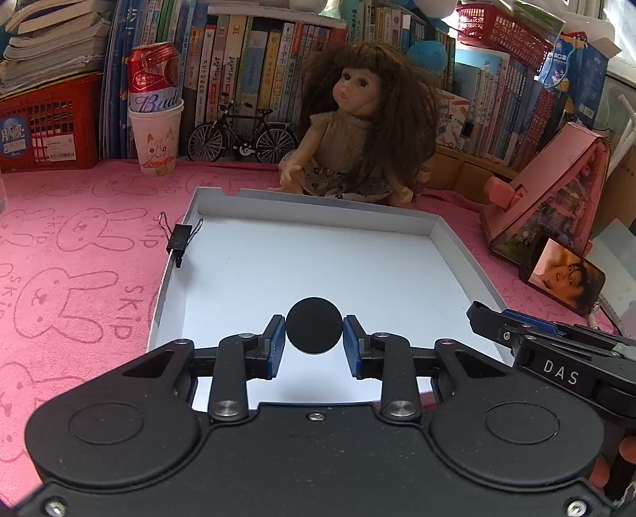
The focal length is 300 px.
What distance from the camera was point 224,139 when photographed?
408mm

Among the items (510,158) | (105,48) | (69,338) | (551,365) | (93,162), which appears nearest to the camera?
(551,365)

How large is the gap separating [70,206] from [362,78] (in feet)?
1.298

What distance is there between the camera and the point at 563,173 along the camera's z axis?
291 millimetres

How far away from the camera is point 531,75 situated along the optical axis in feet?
1.397

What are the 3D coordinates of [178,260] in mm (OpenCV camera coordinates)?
(-111, 7, 222)

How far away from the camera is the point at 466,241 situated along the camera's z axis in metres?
0.406

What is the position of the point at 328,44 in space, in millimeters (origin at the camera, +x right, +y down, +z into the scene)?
(18, -308, 365)

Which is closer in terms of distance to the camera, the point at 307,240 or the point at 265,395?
the point at 265,395

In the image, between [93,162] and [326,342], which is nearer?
[326,342]

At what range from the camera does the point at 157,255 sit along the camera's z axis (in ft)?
0.817

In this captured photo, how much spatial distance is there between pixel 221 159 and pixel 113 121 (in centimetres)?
19.0

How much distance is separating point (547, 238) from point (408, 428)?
0.427 meters

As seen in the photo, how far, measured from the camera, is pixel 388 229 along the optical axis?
36.3cm

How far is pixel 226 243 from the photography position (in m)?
0.281

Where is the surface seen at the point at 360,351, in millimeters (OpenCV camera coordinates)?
(16, 37, 104)

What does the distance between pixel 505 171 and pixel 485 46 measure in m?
0.266

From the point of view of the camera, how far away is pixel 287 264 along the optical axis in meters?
0.279

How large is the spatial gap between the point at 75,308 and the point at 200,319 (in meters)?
0.113

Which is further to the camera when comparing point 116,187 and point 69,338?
point 116,187

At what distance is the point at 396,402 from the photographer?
0.062m

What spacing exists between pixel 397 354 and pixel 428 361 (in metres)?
0.015

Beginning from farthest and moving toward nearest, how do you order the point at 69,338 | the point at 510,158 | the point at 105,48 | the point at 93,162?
the point at 510,158, the point at 93,162, the point at 105,48, the point at 69,338
